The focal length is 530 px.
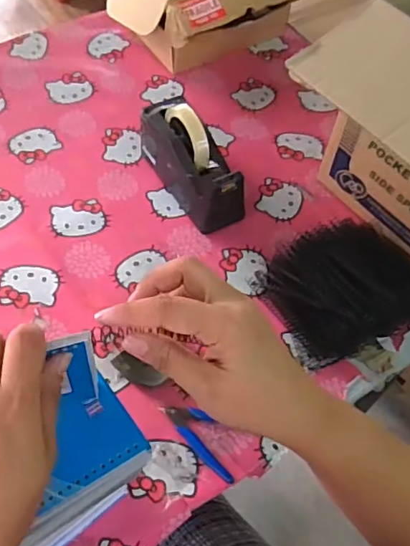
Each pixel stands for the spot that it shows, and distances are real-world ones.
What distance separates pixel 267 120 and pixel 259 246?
0.935 ft

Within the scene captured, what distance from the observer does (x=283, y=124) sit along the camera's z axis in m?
0.971

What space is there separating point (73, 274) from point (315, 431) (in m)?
0.508

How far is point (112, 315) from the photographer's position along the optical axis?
319 mm

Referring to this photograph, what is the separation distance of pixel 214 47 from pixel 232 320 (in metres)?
0.862

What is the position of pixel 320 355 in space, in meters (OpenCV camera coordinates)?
(0.152, 0.109, 0.693)

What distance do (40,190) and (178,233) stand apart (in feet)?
0.749

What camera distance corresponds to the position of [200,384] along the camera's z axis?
0.312 meters

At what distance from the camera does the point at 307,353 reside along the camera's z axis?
699 millimetres

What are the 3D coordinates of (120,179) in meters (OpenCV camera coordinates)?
(-0.135, -0.148, 0.868)

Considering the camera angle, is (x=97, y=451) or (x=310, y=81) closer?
(x=97, y=451)

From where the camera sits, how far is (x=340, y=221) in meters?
0.748

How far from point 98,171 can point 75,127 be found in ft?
0.369

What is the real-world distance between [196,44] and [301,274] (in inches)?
21.33

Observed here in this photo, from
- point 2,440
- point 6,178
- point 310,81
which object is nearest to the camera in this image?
point 2,440

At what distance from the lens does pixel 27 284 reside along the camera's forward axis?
0.737 meters

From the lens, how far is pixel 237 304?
32.2 centimetres

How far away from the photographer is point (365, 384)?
68.8 cm

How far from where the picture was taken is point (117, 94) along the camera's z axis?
38.66 inches

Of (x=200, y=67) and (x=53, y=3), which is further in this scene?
(x=53, y=3)

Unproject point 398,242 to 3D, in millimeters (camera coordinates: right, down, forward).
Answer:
(285, -43, 798)

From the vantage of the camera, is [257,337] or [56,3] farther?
[56,3]

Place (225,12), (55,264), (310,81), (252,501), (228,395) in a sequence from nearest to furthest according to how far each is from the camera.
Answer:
(228,395)
(310,81)
(55,264)
(225,12)
(252,501)
